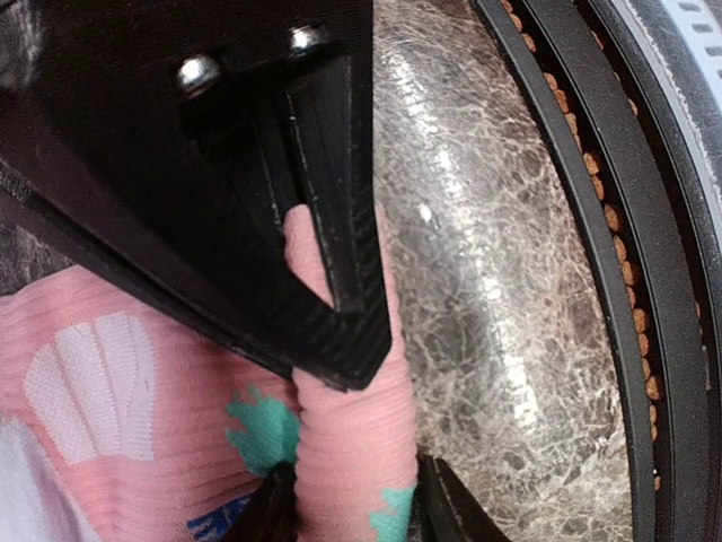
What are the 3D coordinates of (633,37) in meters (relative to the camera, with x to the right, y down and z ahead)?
(0.102, -0.085, 0.097)

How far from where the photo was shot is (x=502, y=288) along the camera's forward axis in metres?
0.097

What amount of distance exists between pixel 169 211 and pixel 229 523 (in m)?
0.080

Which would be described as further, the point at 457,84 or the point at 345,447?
the point at 457,84

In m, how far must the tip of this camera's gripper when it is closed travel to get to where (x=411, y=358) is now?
0.035

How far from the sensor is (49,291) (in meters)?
0.087

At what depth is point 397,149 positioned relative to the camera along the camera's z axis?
0.100m

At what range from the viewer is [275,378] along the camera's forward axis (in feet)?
0.294

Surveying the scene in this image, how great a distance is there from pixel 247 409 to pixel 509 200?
0.282 ft

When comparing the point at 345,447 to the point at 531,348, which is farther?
the point at 531,348

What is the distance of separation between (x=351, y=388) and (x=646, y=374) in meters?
0.102

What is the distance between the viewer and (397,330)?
8.5cm

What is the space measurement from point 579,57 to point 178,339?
14.4 centimetres

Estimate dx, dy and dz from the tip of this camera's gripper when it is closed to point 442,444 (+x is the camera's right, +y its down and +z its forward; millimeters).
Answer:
(22, -7, 4)

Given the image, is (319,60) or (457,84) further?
(457,84)

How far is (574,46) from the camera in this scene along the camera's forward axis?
3.86 inches

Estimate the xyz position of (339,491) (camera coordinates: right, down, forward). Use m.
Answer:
(-0.003, 0.046, 0.073)

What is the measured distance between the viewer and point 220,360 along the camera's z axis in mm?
85

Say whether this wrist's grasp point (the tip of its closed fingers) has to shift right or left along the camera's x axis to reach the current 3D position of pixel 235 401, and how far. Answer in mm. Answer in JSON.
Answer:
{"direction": "left", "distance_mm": 30}

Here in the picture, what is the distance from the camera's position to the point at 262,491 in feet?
0.246

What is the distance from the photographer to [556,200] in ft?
0.320

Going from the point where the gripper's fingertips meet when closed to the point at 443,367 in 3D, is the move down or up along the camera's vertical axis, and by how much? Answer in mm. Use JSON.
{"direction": "up", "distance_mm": 29}

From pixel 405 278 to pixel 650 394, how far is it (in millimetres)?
96

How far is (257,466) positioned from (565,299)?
92mm

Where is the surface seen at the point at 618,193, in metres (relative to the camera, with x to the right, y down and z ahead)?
(0.082, -0.024, 0.097)
